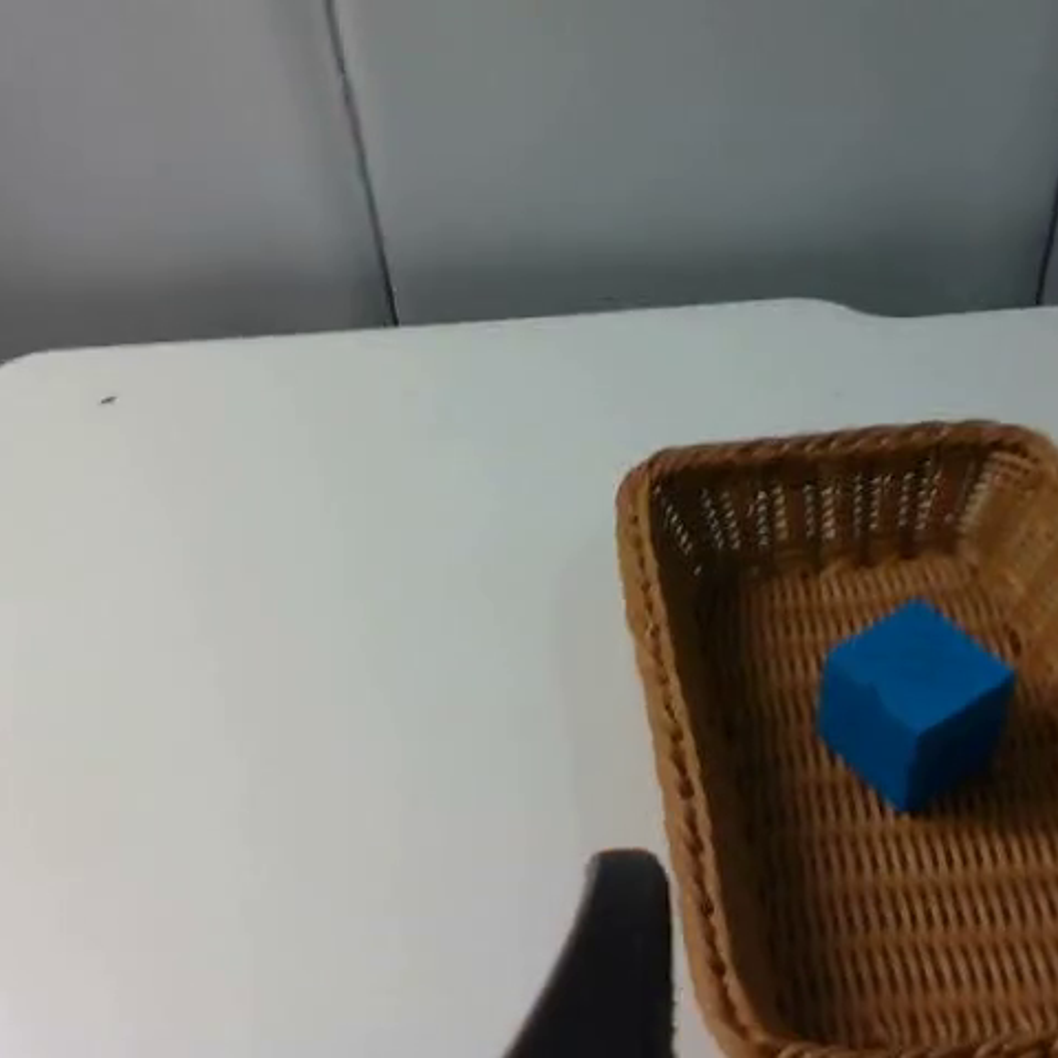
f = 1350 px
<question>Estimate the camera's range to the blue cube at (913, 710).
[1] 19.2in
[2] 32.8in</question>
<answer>1</answer>
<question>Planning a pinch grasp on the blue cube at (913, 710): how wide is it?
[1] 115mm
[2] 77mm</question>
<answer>2</answer>
